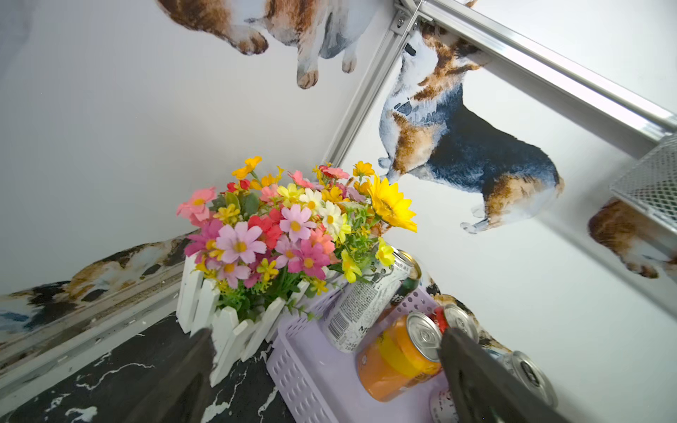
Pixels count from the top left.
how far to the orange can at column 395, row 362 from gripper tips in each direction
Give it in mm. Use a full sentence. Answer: For the jaws to reach the orange can at column 395, row 362, they need to travel 76mm right, 192mm down and 109mm forward.
